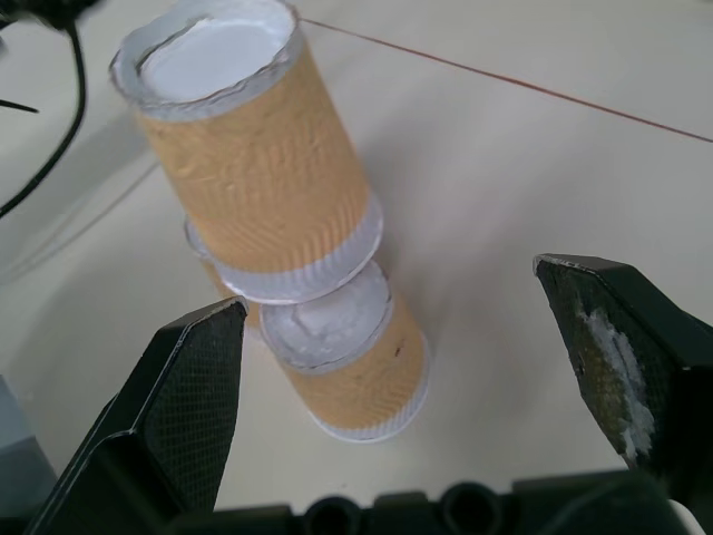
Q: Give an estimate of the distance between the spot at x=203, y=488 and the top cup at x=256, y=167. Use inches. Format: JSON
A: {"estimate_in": 2.9}
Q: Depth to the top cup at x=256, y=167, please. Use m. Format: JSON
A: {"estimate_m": 0.113}
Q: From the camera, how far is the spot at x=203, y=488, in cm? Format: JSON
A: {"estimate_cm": 7.0}
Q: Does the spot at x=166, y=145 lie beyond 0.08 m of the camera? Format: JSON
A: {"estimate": true}
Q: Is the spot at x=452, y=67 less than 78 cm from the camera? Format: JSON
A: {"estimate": true}
